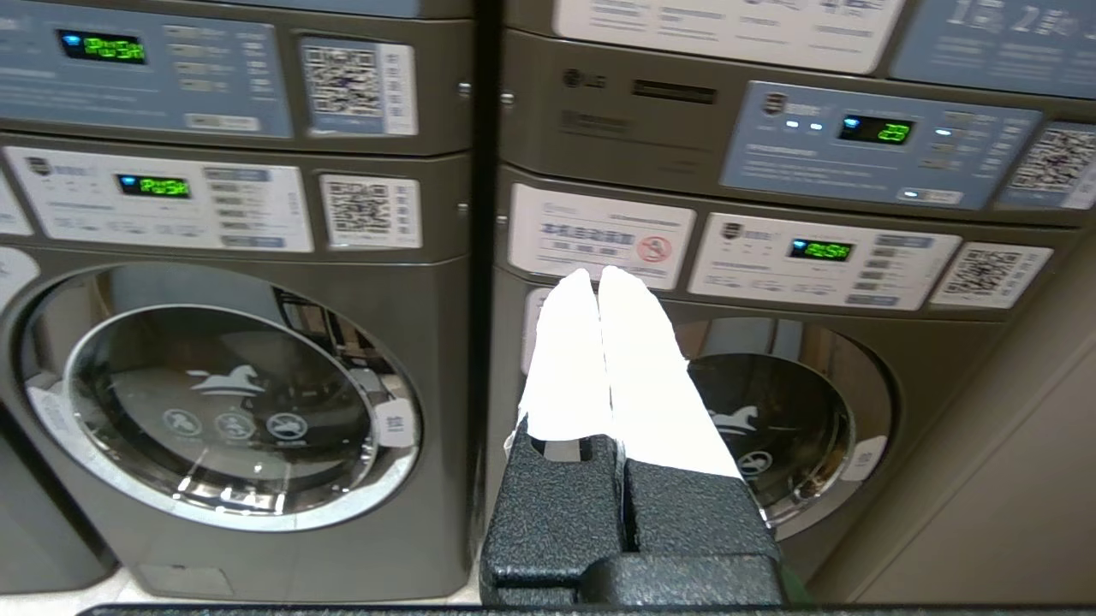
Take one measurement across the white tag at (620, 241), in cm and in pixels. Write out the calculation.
Physical size ≈ 19.2 cm
Opposite edges: (510, 225), (685, 251)
Apparent size = √((685 − 510)² + (251 − 225)²) = 177 px
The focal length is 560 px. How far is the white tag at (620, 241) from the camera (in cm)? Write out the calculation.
Distance = focal length × physical size / apparent size = 560 × 19.2 / 177 = 60.7 cm
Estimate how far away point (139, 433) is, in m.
0.821
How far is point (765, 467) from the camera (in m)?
0.864
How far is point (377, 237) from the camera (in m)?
0.630
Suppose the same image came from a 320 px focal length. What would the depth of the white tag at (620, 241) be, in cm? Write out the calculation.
Distance = focal length × physical size / apparent size = 320 × 19.2 / 177 = 34.7 cm
